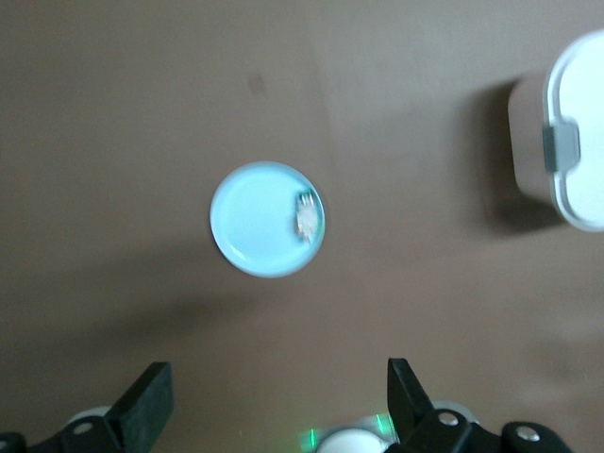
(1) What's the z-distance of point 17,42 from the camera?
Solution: About 54.6 centimeters.
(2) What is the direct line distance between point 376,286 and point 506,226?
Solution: About 24.6 centimeters.
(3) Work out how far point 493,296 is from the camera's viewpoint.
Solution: About 65.1 centimeters.
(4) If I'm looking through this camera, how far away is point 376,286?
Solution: About 64.2 centimeters.
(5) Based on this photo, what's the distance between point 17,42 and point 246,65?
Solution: About 34.3 centimeters.
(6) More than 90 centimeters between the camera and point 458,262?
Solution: Nope.
